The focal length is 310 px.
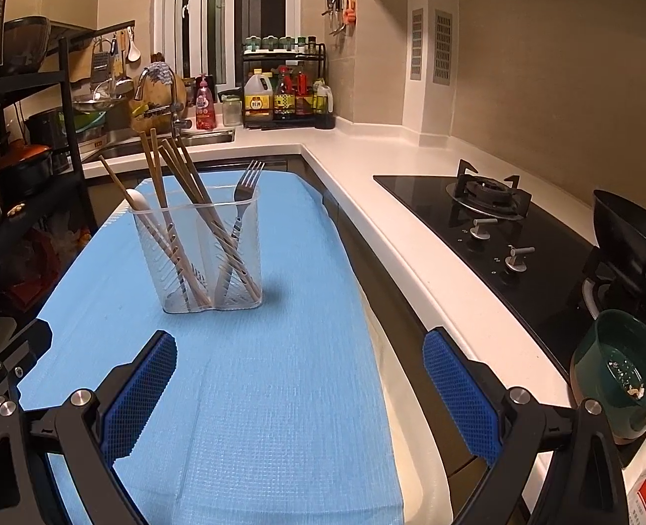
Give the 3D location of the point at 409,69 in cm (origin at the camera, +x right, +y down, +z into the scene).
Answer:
(35.3, -74.0, 98.3)

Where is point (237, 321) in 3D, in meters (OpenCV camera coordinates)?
(-0.107, 0.075, 0.375)

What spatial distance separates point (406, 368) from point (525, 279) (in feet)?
0.71

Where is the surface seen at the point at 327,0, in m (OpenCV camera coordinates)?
(0.053, -1.245, 1.064)

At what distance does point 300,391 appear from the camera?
0.29 meters

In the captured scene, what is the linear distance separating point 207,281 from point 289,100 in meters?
1.17

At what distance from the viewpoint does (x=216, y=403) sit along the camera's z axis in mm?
274

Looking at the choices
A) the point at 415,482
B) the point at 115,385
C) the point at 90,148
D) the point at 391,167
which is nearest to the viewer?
the point at 115,385

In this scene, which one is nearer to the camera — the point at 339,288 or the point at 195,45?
the point at 339,288

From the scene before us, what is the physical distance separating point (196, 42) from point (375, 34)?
94.5 centimetres

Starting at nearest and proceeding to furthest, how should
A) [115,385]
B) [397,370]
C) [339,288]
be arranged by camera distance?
[115,385], [397,370], [339,288]

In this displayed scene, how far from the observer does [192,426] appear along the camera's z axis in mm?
246

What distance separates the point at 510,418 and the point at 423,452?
0.742ft

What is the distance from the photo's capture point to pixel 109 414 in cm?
5.9

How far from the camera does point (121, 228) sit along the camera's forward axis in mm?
557

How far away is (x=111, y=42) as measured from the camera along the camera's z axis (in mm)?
941

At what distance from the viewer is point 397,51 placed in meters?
0.96

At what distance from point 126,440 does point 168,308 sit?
1.134 feet

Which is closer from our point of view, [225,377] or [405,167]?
[225,377]

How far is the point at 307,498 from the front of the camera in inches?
7.86

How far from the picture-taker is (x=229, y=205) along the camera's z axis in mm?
316

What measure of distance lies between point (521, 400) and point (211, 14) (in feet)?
5.90

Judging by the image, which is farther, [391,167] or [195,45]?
[195,45]
